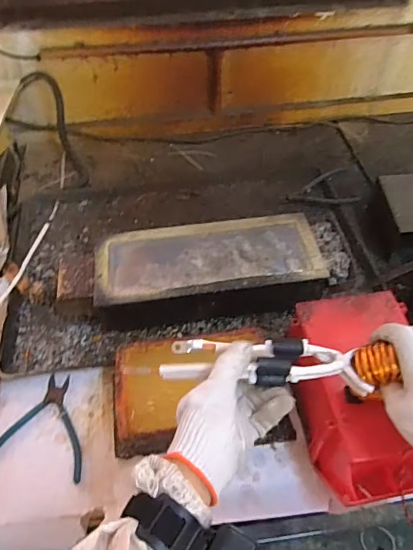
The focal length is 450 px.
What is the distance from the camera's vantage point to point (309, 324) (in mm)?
571

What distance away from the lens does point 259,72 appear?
1037 mm

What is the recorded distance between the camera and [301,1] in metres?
0.944

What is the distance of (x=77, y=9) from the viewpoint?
0.882 metres

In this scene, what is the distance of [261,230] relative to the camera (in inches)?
28.63

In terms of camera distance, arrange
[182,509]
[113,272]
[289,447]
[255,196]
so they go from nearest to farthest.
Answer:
[182,509] → [289,447] → [113,272] → [255,196]

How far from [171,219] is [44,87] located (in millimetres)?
440

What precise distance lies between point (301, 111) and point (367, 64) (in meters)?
0.175

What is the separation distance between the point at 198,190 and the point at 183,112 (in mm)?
276

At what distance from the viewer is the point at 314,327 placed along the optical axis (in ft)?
1.869

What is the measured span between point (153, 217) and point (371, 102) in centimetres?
64.5

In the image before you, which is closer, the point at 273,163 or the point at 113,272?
the point at 113,272

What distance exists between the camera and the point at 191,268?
2.234 feet

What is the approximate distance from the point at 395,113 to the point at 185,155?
551mm

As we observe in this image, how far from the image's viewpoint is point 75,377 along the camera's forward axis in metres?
0.657

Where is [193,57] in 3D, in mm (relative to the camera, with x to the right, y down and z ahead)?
(-29, -469, 971)

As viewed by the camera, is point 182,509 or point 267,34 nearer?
point 182,509

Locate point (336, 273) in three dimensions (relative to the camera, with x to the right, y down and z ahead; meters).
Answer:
(0.193, -0.002, 0.669)

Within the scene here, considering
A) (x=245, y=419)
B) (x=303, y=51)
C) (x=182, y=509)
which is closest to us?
(x=182, y=509)

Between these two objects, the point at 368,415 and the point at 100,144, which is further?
the point at 100,144

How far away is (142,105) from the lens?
3.464ft

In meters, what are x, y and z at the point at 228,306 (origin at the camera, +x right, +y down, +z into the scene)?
(0.035, 0.051, 0.723)

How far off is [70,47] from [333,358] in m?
0.832
